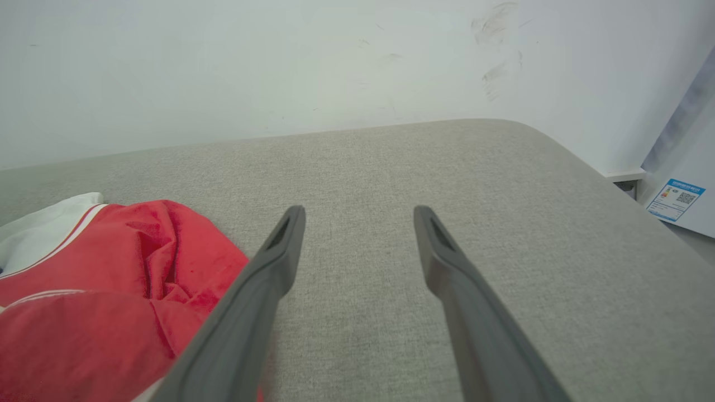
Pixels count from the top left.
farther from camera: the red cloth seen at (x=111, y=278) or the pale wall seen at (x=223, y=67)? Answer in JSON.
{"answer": "pale wall"}
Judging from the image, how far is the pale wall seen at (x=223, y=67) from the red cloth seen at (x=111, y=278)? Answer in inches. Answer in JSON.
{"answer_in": 17.7}
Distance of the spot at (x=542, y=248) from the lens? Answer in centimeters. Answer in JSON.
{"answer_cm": 22.1}
